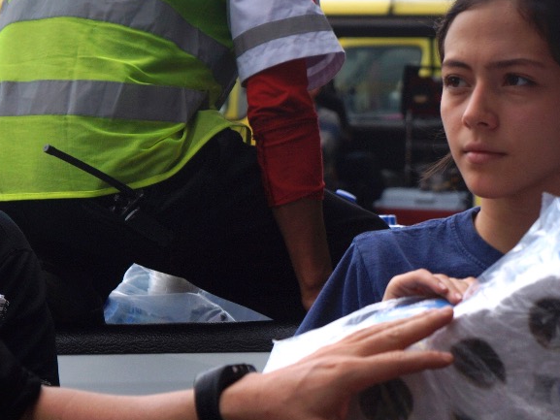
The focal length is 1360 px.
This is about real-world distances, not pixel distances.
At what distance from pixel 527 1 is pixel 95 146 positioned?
127 cm

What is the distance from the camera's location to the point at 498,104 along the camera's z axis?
1970 mm

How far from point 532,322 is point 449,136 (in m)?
0.68

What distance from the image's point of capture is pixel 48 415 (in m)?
1.76

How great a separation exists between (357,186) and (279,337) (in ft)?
28.5

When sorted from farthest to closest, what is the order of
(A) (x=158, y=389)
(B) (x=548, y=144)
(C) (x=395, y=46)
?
(C) (x=395, y=46) → (A) (x=158, y=389) → (B) (x=548, y=144)

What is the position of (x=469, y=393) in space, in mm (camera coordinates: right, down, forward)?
(197, 192, 1400)

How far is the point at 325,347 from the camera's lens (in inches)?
58.7

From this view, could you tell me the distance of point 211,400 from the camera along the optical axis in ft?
5.12

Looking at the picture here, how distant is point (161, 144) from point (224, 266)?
0.31m

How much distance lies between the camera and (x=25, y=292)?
2311 millimetres

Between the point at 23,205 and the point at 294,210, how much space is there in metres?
0.60

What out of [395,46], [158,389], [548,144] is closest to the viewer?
[548,144]

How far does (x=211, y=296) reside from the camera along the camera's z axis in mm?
3274

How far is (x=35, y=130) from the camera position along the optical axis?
9.99ft

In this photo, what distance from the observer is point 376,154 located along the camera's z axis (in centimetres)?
1202

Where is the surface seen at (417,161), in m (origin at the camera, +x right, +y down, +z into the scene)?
(1.19, -0.42, 11.72)

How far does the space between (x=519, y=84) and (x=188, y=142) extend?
122 cm

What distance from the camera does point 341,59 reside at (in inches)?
120

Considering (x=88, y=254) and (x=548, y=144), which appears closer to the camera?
(x=548, y=144)

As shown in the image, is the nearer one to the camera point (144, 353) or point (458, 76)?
point (458, 76)

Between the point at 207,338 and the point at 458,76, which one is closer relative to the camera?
the point at 458,76

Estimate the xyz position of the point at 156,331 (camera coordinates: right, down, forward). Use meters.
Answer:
(-0.26, 0.25, 2.86)
